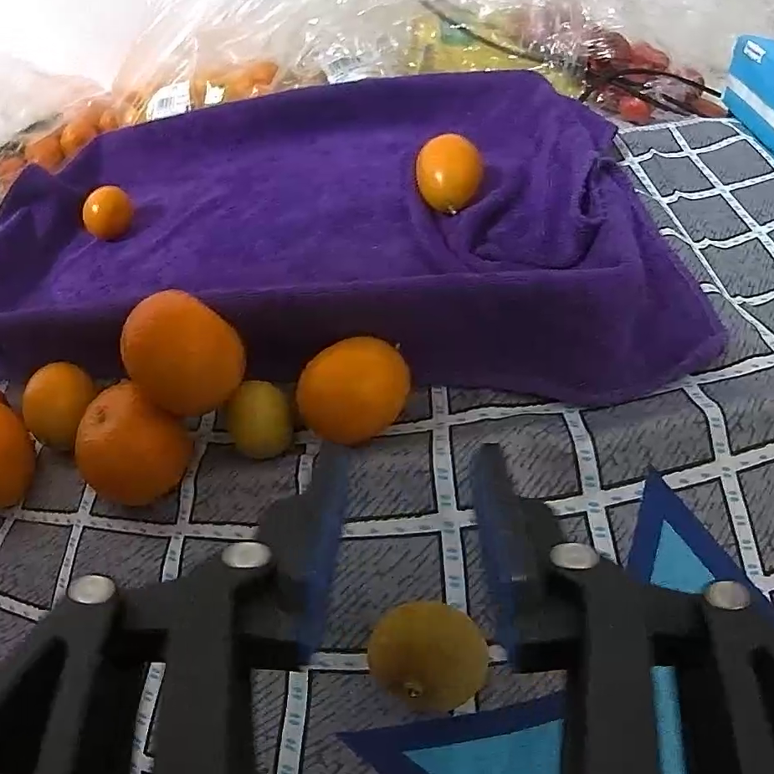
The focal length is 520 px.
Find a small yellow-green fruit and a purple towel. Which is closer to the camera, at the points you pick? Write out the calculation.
Small yellow-green fruit: at (257, 418), depth: about 15.3 cm
Purple towel: at (315, 259), depth: about 22.5 cm
Comparison: 15.3 < 22.5
Answer: small yellow-green fruit
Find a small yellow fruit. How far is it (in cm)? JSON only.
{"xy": [427, 654], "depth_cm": 9.4}
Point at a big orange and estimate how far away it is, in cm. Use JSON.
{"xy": [182, 352], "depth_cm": 13.5}
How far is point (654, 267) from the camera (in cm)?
17.7
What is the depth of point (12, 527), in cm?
14.2
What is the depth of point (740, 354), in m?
0.155
